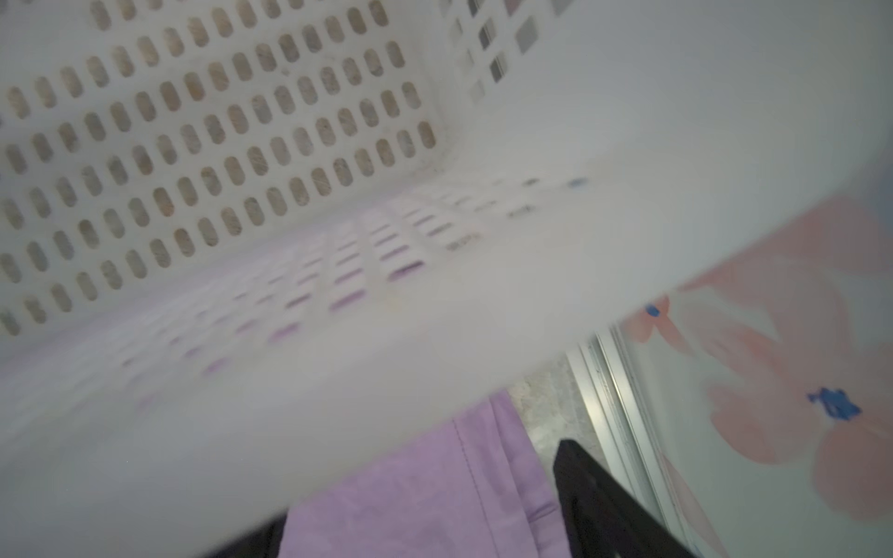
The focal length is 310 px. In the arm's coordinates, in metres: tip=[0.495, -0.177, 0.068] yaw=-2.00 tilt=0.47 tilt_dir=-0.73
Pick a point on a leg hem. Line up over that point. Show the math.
Leg hem: at (483, 449)
Going straight down, the gripper lands at: (417, 397)
Error right in the picture ~ 0.032 m
Error up in the picture ~ -0.026 m
Picture right, in the arm's axes = (cos(yaw), sin(yaw)) = (cos(-2.00), sin(-2.00)) = (-0.416, -0.909)
Picture up, in the arm's axes = (-sin(yaw), cos(yaw)) = (0.909, -0.416)
Move = error right * picture right + error up * picture up = 0.032 * (-0.416, -0.909) + (-0.026) * (0.909, -0.416) = (-0.037, -0.018) m
Goal = tip + move = (0.495, -0.177) + (-0.037, -0.018) = (0.458, -0.195) m
Distance to move = sqrt((-0.037)**2 + (-0.018)**2) = 0.041 m
Lined up before the move (within 0.02 m)? 0.041 >= 0.02, so no
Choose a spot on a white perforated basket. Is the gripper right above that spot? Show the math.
White perforated basket: at (241, 144)
Going straight down, the gripper lands at: (417, 397)
Error right in the picture ~ -0.070 m
Error up in the picture ~ 0.099 m
Picture right, in the arm's axes = (cos(yaw), sin(yaw)) = (cos(-2.00), sin(-2.00)) = (-0.416, -0.909)
Picture up, in the arm's axes = (-sin(yaw), cos(yaw)) = (0.909, -0.416)
Move = error right * picture right + error up * picture up = -0.070 * (-0.416, -0.909) + 0.099 * (0.909, -0.416) = (0.119, 0.022) m
Goal = tip + move = (0.495, -0.177) + (0.119, 0.022) = (0.614, -0.155) m
Distance to move = sqrt(0.119**2 + 0.022**2) = 0.121 m
Lined up (within 0.02 m)? 0.121 >= 0.02, so no
